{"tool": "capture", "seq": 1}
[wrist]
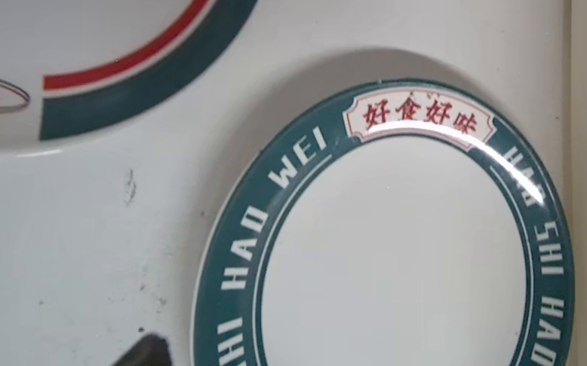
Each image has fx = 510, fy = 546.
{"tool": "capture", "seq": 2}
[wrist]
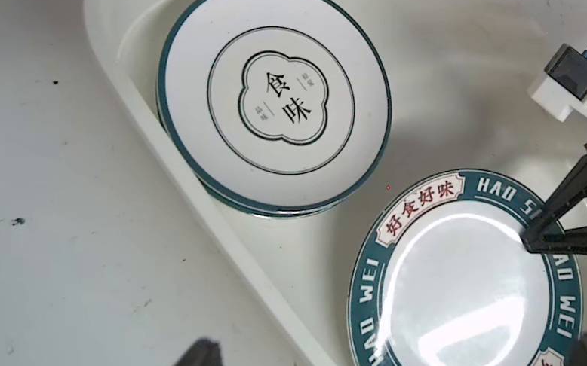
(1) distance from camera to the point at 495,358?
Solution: Roughly 39.0cm
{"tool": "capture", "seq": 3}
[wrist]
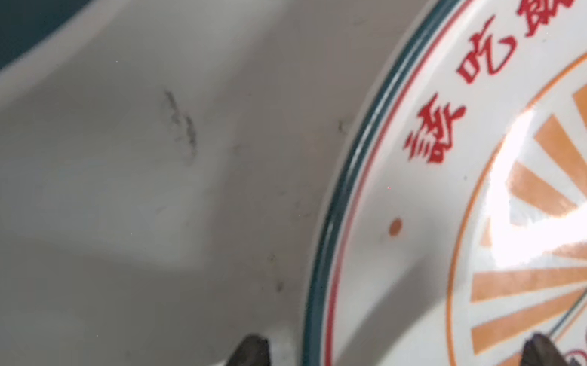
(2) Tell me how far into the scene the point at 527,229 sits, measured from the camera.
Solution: Roughly 11.1cm
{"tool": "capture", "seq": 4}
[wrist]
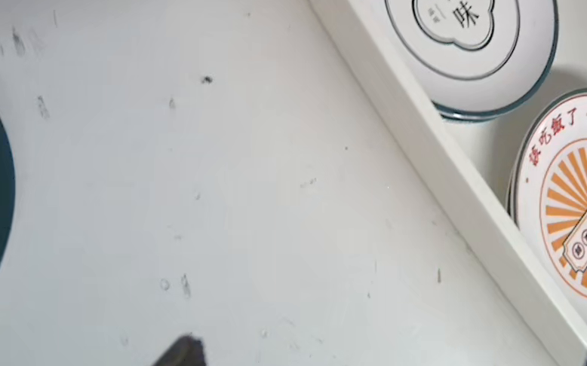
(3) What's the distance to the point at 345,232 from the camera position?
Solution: Roughly 33.5cm
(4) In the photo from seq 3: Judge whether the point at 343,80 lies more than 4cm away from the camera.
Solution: Yep
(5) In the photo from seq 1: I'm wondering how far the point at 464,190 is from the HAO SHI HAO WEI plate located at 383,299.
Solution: Roughly 6.2cm
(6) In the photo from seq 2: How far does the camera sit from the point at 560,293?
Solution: Roughly 39.1cm
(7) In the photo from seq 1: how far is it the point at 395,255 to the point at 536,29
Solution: Roughly 14.0cm
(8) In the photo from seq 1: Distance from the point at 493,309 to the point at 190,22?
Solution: Roughly 19.2cm
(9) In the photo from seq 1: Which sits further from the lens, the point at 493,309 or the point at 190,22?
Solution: The point at 493,309
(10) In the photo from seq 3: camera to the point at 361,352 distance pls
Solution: Roughly 11.0cm
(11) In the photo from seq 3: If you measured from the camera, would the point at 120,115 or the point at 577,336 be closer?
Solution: The point at 120,115
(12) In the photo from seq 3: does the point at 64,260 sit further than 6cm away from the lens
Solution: Yep
